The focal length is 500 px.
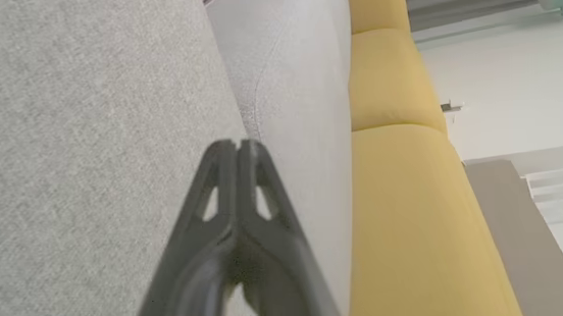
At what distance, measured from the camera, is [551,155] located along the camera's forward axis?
1.956 m

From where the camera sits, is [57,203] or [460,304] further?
[460,304]

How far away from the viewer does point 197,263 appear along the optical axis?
0.073 metres

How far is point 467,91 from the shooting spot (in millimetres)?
2578

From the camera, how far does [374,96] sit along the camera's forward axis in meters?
1.969

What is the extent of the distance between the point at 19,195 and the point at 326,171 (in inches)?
28.86

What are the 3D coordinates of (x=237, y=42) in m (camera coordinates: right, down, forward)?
(-0.071, -0.184, 0.778)

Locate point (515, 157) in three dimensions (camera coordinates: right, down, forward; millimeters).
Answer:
(882, -7, 1981)

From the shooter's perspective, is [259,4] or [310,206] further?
[259,4]

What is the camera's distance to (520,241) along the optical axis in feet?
5.196

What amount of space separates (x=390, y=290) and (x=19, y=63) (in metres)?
1.031

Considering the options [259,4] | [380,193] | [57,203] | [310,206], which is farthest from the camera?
[380,193]

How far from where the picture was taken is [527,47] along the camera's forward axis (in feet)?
9.474

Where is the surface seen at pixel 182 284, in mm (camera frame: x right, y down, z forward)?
(-14, 17, 69)

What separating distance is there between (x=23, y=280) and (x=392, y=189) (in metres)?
1.335

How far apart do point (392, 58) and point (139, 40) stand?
2.175 meters

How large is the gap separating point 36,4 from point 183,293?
0.147m

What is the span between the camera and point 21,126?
6.12 inches

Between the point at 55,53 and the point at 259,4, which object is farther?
the point at 259,4

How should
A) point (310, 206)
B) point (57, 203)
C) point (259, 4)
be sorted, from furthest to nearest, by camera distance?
1. point (259, 4)
2. point (310, 206)
3. point (57, 203)

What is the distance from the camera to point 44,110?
16.7 cm

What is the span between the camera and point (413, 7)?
360.3 centimetres

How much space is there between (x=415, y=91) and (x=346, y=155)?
0.882m
